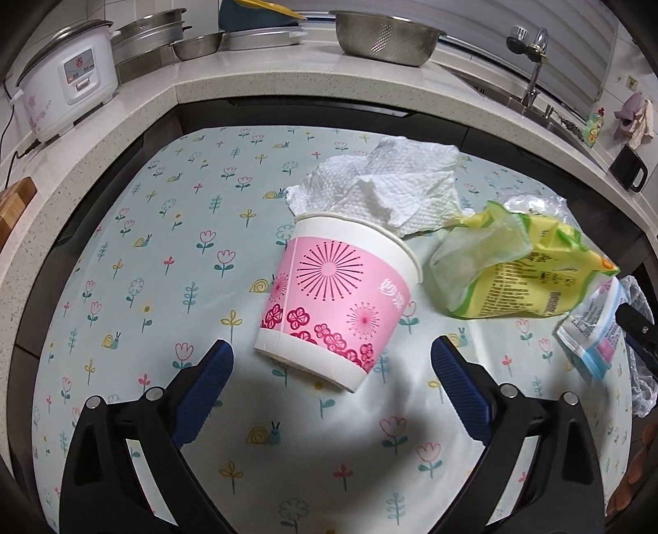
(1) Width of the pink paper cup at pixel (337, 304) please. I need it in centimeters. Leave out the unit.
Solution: 7.3
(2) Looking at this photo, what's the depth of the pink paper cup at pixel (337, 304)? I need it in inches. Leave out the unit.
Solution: 4.6
